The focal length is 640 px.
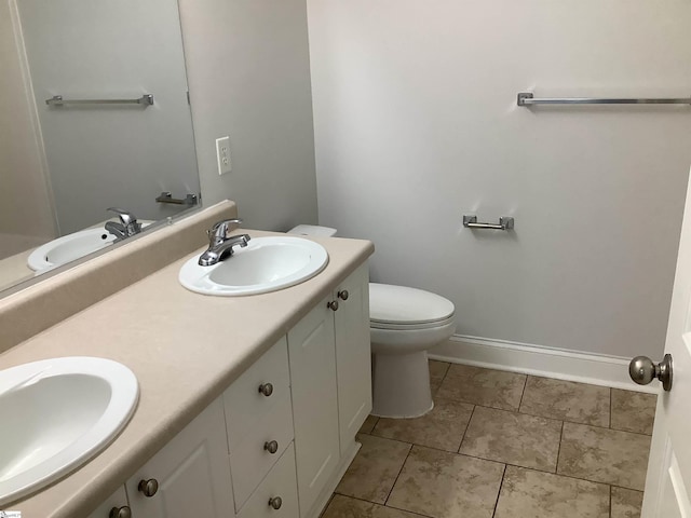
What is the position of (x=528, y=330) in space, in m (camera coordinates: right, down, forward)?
(0.78, 0.31, 2.71)

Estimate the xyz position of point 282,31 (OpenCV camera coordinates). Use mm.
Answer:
(-244, -878, 2461)

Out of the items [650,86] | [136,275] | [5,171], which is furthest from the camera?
[650,86]

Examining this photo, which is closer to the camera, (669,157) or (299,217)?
(669,157)

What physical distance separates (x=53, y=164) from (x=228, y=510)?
0.91m

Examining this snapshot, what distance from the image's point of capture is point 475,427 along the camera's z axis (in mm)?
2400

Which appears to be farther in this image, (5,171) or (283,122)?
(283,122)

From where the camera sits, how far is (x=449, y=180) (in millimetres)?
2631

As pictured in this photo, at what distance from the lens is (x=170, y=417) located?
3.66ft

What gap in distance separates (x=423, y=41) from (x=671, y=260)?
1.26 meters

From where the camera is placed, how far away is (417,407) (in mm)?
2492

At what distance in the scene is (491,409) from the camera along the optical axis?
8.24 ft

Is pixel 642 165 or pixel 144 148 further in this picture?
pixel 642 165

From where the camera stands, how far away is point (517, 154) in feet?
8.16

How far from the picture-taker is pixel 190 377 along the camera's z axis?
1240 mm

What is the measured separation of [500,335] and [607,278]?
0.51 metres

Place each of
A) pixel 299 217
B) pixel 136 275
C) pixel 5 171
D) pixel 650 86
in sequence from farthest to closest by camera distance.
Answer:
pixel 299 217, pixel 650 86, pixel 136 275, pixel 5 171

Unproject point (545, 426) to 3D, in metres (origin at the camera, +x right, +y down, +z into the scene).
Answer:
(0.75, 0.63, 2.39)

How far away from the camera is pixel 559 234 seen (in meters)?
2.52

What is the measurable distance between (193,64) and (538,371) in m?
1.86

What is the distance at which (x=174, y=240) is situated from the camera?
189cm

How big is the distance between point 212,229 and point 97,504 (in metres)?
1.05

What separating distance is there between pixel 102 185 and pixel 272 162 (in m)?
0.88
